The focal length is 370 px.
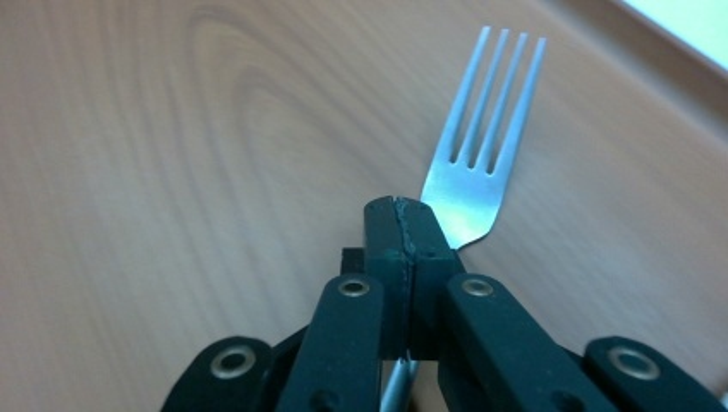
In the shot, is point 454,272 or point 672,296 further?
point 672,296

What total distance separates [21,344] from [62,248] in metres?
0.03

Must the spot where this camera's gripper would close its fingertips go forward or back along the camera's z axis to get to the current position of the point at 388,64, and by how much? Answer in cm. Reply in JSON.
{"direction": "forward", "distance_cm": 3.0}

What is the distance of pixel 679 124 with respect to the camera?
4.71 inches

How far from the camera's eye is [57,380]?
0.367ft

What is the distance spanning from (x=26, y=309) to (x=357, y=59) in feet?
0.47

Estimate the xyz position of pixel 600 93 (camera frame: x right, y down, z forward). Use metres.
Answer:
(0.081, -0.038, 0.127)

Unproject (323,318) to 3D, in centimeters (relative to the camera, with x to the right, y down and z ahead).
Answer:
(-0.7, 1.9, 6.2)

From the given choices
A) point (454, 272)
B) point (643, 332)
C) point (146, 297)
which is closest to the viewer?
point (454, 272)

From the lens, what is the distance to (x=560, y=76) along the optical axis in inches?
5.18

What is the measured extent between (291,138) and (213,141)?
3.0cm

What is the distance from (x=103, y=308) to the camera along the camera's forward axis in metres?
0.12

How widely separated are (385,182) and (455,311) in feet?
0.21

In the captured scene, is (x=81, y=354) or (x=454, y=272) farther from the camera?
(x=81, y=354)

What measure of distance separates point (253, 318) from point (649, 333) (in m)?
0.11

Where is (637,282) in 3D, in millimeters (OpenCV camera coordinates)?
(76, 21, 103)

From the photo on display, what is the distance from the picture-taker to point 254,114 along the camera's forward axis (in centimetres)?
14.0

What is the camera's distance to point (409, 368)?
0.08 m

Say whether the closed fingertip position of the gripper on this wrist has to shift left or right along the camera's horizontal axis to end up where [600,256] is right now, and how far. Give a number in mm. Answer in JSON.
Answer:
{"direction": "right", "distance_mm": 59}

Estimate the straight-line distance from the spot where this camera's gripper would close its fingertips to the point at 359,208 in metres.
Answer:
0.01

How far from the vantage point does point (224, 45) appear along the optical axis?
15.6cm

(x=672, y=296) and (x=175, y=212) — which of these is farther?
(x=175, y=212)

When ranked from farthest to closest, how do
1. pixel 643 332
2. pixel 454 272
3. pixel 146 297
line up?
pixel 146 297
pixel 643 332
pixel 454 272

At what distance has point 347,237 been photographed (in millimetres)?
118

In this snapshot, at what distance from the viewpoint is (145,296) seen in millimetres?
119

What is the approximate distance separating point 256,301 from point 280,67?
0.296 feet

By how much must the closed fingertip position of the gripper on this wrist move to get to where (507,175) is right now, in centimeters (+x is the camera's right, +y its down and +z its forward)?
(3.7, -1.6, 0.6)
